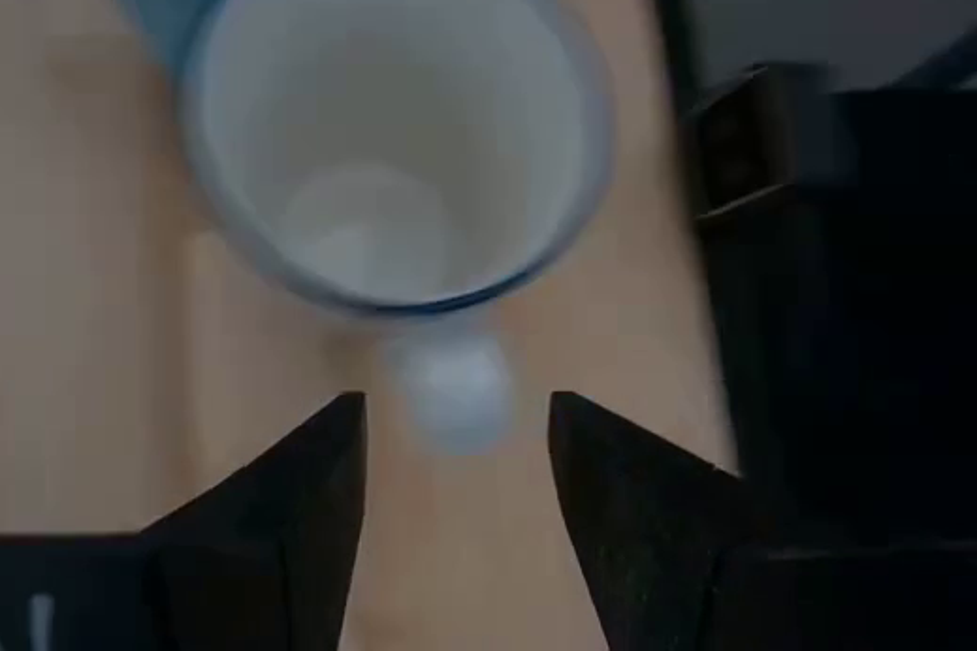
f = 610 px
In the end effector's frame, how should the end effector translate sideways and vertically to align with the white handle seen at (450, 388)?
It's 0.004 meters right and 0.044 meters down.
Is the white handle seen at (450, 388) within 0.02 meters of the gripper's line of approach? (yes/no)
No
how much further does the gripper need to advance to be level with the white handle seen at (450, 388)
0.103 meters in the pointing direction.
